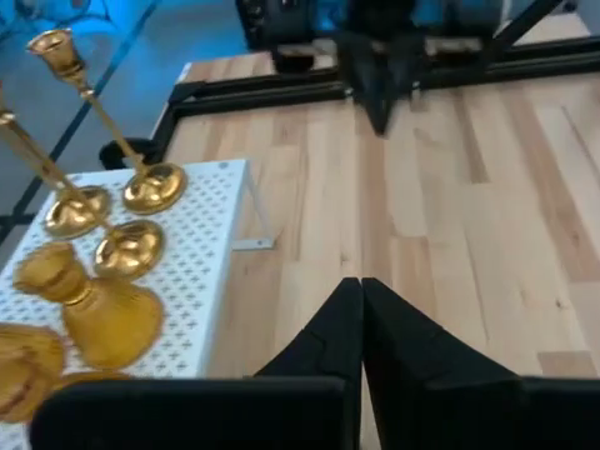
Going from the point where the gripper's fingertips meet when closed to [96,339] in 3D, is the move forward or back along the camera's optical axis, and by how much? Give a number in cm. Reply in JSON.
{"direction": "forward", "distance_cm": 18.2}

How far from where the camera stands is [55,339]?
324 mm

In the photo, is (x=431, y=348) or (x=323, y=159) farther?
(x=323, y=159)

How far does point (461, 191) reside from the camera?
522mm

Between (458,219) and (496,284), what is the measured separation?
10.0 centimetres

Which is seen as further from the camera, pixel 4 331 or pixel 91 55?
pixel 91 55

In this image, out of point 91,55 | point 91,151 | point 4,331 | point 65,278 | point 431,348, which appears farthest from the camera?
point 91,55

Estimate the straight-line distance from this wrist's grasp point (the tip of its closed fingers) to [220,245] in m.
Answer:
0.269

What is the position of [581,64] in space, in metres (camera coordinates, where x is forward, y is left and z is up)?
(0.616, -0.450, 0.257)

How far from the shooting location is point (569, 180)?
496 mm

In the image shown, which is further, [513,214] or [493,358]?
[513,214]

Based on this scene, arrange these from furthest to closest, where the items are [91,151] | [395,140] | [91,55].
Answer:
[91,55], [91,151], [395,140]

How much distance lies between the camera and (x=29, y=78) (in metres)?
3.259

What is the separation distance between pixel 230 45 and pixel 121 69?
0.849 metres

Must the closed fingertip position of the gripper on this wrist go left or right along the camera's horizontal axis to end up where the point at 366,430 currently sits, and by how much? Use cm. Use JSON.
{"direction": "right", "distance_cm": 4.7}

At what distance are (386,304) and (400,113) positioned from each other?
0.620m

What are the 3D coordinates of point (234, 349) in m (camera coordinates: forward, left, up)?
(0.452, 0.072, -0.138)

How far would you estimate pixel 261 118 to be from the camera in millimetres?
724

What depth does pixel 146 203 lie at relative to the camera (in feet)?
1.342

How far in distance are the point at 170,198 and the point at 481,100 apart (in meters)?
0.507

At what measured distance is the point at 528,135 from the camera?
1.842 feet

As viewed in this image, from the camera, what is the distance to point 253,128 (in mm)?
710

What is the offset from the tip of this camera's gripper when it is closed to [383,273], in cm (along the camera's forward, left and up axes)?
(36.3, -8.1, -3.6)

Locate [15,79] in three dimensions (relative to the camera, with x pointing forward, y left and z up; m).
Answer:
(3.294, 2.216, 1.138)

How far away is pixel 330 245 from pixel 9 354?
335mm

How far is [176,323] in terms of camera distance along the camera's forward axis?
32.2 centimetres

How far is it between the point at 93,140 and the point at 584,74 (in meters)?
2.525
